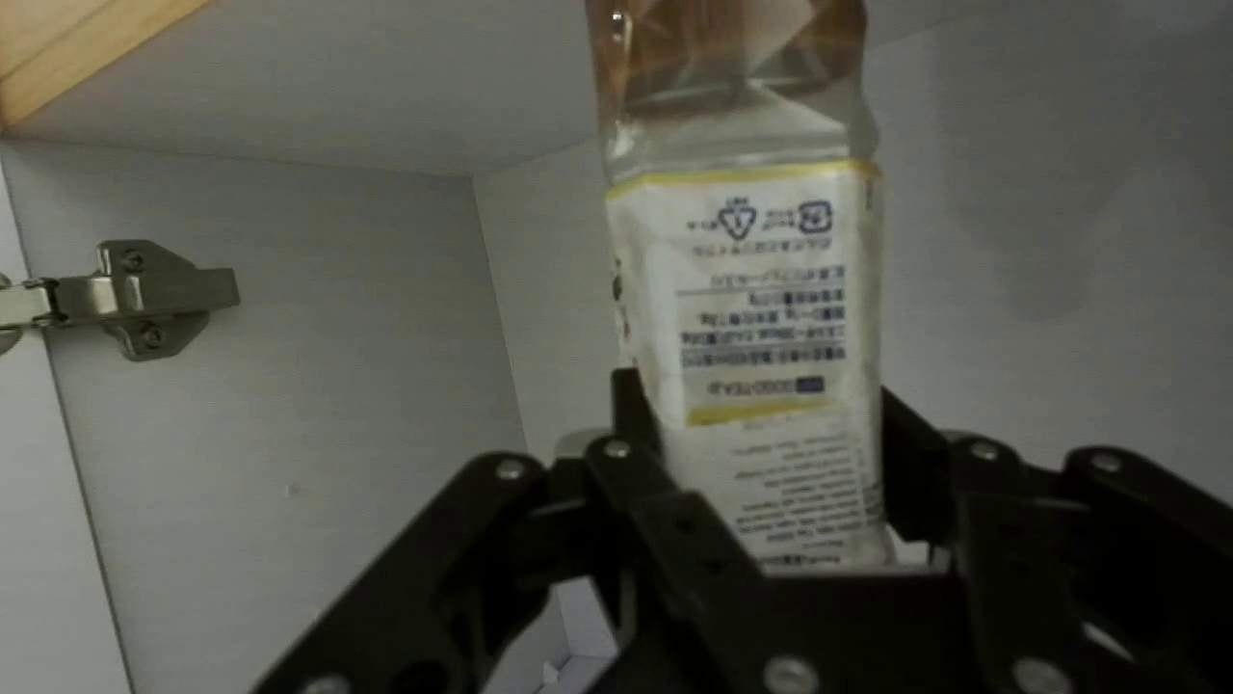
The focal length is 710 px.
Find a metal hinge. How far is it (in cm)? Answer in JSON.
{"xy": [164, 295], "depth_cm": 28.5}
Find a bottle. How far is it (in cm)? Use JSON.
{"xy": [751, 288], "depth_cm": 13.4}
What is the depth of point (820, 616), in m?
0.087
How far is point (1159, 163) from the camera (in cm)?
32.0
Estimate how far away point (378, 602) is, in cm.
8.8
